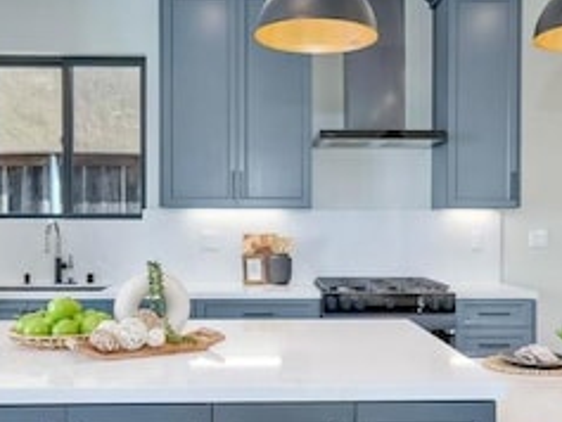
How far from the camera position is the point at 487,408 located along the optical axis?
66.7 inches

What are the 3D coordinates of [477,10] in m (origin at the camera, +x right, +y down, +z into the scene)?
(1.16, -1.18, 4.28)

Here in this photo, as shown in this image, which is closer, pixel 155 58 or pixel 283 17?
pixel 283 17

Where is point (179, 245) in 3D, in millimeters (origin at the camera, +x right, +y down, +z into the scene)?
(-647, 223, 4535)

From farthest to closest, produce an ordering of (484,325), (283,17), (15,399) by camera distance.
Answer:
1. (484,325)
2. (283,17)
3. (15,399)

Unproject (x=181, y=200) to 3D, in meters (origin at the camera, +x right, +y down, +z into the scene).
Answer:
(-0.59, -0.06, 4.21)

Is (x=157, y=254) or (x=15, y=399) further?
(x=157, y=254)

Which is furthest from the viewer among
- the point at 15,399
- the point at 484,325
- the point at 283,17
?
the point at 484,325

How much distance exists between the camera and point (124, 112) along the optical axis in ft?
15.4

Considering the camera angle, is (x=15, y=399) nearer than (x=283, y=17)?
Yes

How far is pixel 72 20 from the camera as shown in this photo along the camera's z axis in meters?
4.58

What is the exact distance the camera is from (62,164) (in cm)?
466

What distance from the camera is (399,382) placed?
5.53 ft

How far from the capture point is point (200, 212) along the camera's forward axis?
14.9ft

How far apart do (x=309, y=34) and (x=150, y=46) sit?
7.60ft

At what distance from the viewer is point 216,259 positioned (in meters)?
4.53

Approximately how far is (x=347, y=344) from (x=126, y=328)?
0.66 meters

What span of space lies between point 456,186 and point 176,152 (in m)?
1.67

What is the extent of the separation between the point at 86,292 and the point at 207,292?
69cm

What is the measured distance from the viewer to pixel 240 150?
4.24 metres

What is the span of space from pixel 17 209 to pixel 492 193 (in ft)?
9.79

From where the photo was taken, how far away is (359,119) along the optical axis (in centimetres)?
429

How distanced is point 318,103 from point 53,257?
1.94 m
